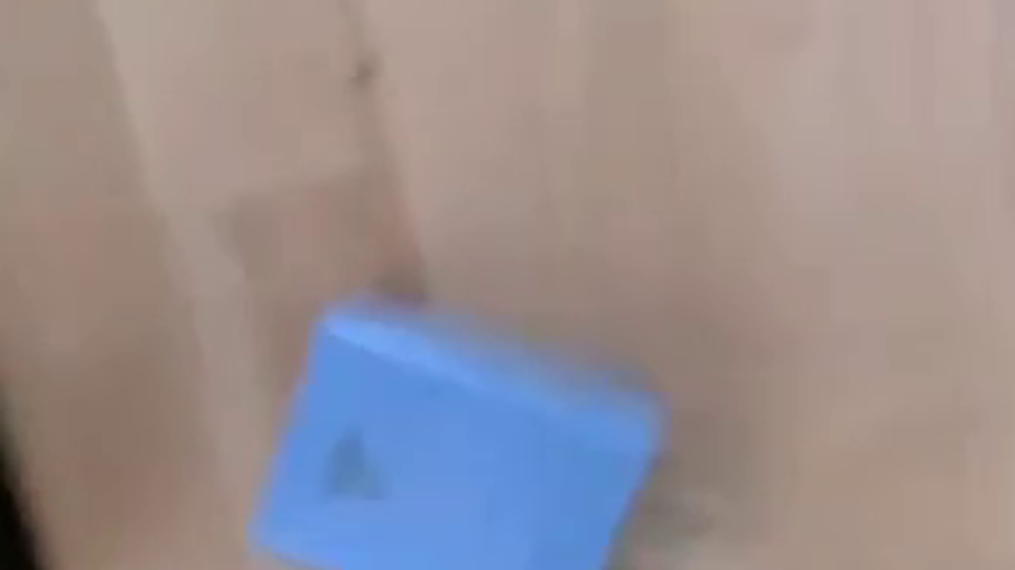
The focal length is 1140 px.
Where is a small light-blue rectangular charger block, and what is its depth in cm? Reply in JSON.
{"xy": [467, 449], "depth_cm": 17.1}
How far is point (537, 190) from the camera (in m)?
0.188
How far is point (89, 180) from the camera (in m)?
0.209
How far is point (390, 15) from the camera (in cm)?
18.7
